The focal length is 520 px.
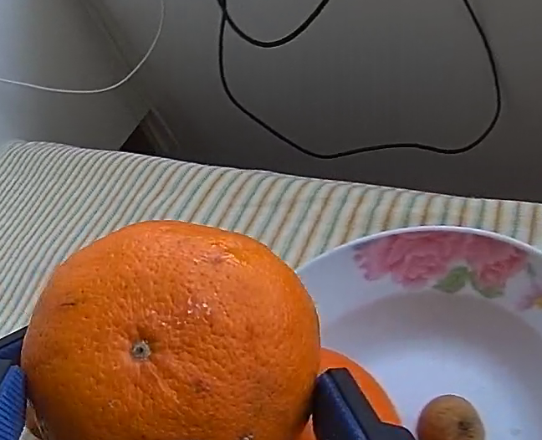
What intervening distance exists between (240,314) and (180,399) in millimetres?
21

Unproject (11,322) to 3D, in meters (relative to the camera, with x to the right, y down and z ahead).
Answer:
(-0.169, 0.068, 0.304)

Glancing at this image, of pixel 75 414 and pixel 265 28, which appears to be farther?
pixel 265 28

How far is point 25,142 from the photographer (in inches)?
17.96

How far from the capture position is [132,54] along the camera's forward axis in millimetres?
576

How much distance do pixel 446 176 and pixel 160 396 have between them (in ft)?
1.544

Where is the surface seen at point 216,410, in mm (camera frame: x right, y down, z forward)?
(-10, 38, 97)

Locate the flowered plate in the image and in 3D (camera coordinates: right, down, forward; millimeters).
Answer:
(479,331), at (89, 45, 200)

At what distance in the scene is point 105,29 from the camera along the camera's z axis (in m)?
0.556

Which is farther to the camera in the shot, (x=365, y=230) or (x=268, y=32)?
(x=268, y=32)

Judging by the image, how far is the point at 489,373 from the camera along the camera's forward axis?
19.3cm

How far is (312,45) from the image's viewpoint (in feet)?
1.515

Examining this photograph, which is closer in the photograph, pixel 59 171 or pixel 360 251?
pixel 360 251

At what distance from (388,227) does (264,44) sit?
28.0 centimetres

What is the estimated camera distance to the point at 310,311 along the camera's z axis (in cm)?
12.1

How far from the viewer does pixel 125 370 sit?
95mm

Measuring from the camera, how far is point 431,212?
261mm

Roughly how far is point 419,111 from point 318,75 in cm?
10.3
